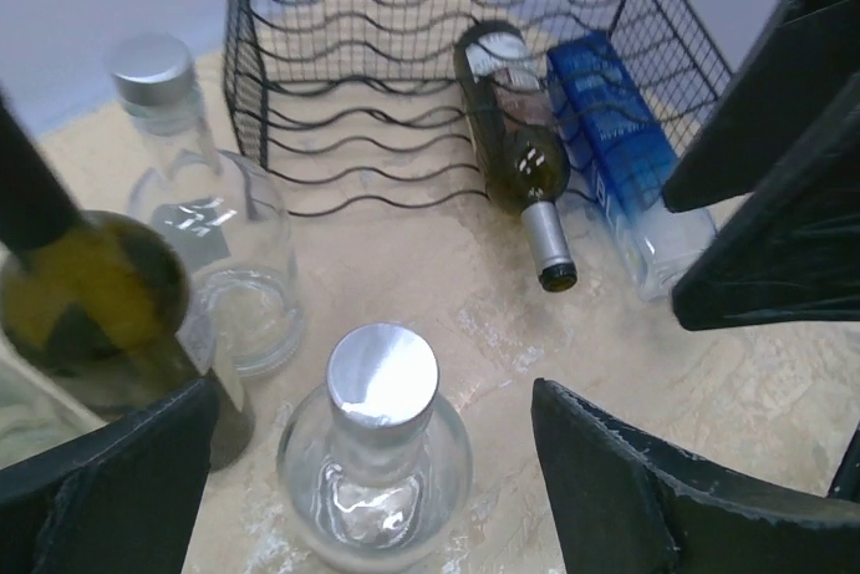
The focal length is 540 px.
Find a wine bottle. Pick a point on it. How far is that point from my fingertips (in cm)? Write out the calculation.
Where the fingertips would meet: pixel (373, 391), depth ~ 14.8 cm
Wine bottle: pixel (520, 152), depth ~ 44.0 cm
Ahead = object depth - fingertip depth = 44.0 - 14.8 = 29.2 cm
Right of the fingertips ~ 10.5 cm
Down from the fingertips ~ -14.9 cm
Total distance = sqrt(ahead**2 + right**2 + down**2) = sqrt(29.2**2 + 10.5**2 + (-14.9)**2) = 34.4 cm
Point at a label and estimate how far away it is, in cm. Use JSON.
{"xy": [194, 335], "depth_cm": 24.2}
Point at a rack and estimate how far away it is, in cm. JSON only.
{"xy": [341, 90], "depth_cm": 57.0}
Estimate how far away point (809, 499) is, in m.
0.070
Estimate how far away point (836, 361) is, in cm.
44.9
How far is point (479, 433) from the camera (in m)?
0.394
